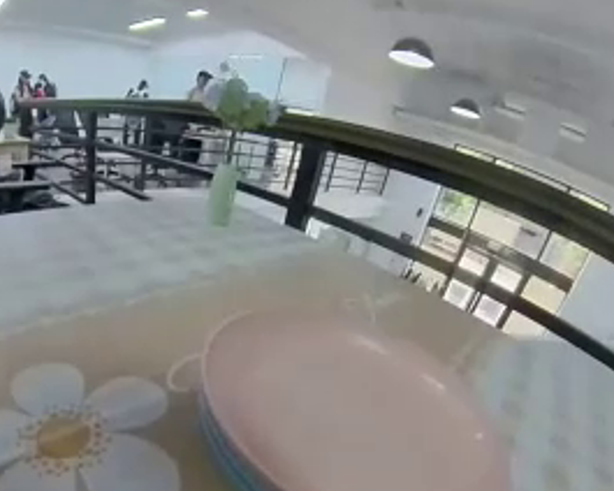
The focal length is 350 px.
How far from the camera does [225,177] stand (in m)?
0.734

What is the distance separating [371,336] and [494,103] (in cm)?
655.1

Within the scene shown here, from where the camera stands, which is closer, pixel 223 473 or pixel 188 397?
pixel 223 473

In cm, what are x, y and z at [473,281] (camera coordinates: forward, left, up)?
(78.2, -37.4, -6.8)

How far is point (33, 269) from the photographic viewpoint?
1.242 ft

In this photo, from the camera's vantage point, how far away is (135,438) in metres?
0.201

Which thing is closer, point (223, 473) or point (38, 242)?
point (223, 473)

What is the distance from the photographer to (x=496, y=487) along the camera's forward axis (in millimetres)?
212

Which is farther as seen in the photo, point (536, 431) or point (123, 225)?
point (123, 225)

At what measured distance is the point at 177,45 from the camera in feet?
18.127

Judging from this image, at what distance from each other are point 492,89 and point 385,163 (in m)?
5.946

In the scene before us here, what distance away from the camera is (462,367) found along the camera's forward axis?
45.4 centimetres

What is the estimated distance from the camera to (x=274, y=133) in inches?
38.41

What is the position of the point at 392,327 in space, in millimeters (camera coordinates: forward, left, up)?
(502, -126, -114)

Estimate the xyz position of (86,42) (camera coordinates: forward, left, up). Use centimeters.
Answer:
(468.7, 318.3, 339.4)

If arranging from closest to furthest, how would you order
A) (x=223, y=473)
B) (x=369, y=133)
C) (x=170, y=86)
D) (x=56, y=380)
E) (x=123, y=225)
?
(x=223, y=473)
(x=56, y=380)
(x=123, y=225)
(x=369, y=133)
(x=170, y=86)

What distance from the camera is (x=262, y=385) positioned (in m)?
0.287

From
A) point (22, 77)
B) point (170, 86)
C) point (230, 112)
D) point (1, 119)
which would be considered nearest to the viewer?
point (1, 119)

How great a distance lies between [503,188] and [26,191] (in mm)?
1584

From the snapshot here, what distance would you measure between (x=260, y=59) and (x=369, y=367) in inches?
253.55

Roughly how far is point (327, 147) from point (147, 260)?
57.6 centimetres

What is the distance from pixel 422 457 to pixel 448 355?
239 millimetres

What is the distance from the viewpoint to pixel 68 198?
1.739 metres
